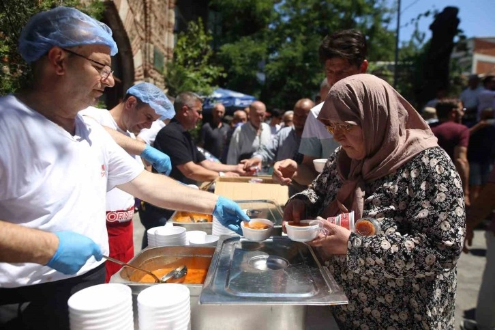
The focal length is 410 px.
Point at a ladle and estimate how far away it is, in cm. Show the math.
Location: (135, 268)
Opposite edges: (103, 255), (186, 270)
Apparent size = √((186 - 103)² + (270 - 255)²) = 84 px
True size ≈ 22.7 cm
Distance = focal length × true size / apparent size = 410 × 22.7 / 84 = 110.8 cm
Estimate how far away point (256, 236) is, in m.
1.19
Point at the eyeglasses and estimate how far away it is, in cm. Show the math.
Location: (104, 67)
Opposite edges: (63, 48), (112, 74)
Apparent size = √((112 - 63)² + (74 - 48)²) = 55 px
True size ≈ 15.5 cm
Distance = focal length × true size / apparent size = 410 × 15.5 / 55 = 115.5 cm
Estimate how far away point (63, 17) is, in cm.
105.7
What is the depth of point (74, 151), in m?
1.07
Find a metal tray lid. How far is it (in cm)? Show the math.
Location: (268, 275)
Opposite edges: (209, 270), (340, 287)
Apparent size = √((340 - 209)² + (287 - 270)²) = 132 px
True size ≈ 32.7 cm
Distance = focal length × true size / apparent size = 410 × 32.7 / 132 = 101.6 cm
